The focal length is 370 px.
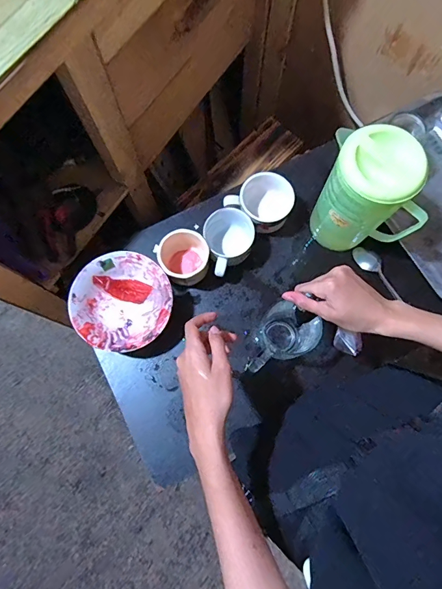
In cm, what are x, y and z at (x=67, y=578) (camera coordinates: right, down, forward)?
(-47.8, 88.7, 117.1)

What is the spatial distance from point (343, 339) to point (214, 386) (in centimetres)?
21.5

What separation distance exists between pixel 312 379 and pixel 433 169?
446 millimetres

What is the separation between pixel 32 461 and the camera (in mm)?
1253

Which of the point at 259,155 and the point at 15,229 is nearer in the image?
the point at 15,229

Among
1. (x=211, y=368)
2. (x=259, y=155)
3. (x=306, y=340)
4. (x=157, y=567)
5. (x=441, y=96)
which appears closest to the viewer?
(x=211, y=368)

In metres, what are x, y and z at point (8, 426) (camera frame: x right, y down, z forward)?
(-0.728, 0.450, 1.282)

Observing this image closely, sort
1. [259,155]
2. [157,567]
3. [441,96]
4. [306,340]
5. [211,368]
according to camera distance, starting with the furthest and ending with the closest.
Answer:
1. [157,567]
2. [259,155]
3. [441,96]
4. [306,340]
5. [211,368]

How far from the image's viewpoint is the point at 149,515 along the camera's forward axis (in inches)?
47.41

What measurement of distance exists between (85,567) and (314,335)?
1.135 meters

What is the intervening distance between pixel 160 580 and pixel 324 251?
114.2 centimetres

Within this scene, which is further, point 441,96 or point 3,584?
point 3,584

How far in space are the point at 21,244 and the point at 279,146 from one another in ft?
1.834

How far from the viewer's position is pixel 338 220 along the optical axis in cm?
55.1

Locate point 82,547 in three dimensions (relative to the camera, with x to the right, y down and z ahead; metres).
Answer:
(-0.440, 0.802, 1.187)

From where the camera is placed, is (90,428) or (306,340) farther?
(90,428)

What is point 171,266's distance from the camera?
0.619 meters

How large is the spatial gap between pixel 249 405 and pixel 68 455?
94.5 cm

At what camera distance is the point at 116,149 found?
61.2 cm

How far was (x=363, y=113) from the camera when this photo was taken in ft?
2.796

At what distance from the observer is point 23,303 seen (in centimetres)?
63.9

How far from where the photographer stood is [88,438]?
1280 mm

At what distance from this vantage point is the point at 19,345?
134.0 cm
